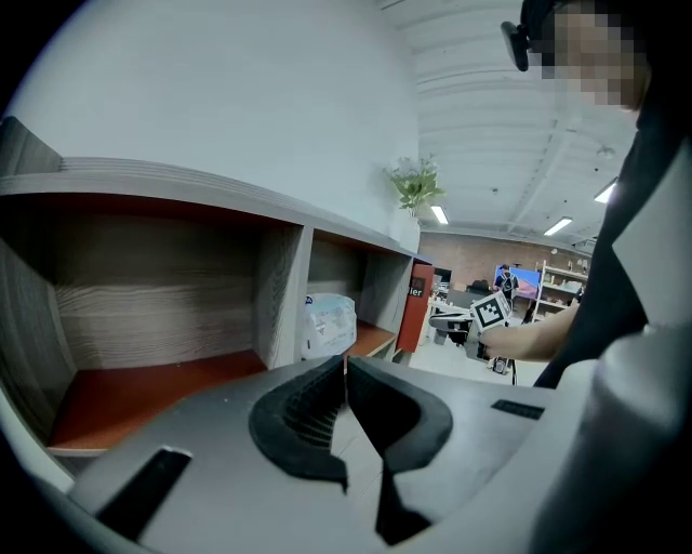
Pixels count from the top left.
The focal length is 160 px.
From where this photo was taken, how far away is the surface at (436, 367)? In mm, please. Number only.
1879

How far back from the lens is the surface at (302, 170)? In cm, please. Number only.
25.8

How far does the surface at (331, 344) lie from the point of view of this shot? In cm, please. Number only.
26.4

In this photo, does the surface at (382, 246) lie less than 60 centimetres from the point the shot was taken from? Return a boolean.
true

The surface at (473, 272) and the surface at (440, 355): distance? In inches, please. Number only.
133.7

